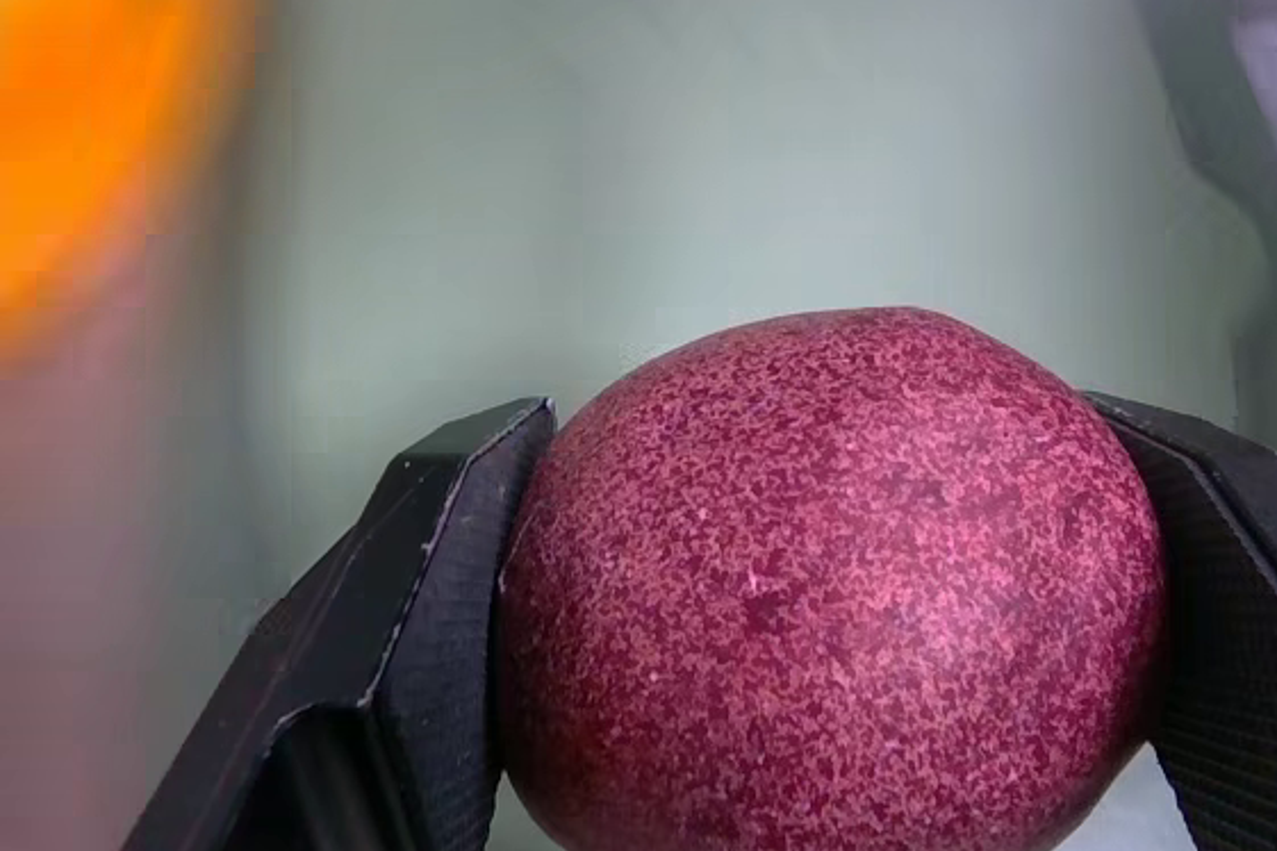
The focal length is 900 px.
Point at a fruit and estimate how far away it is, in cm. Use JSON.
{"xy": [831, 595], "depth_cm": 6.3}
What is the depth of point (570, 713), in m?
0.07
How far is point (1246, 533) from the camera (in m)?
0.07
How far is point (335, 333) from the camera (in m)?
0.12
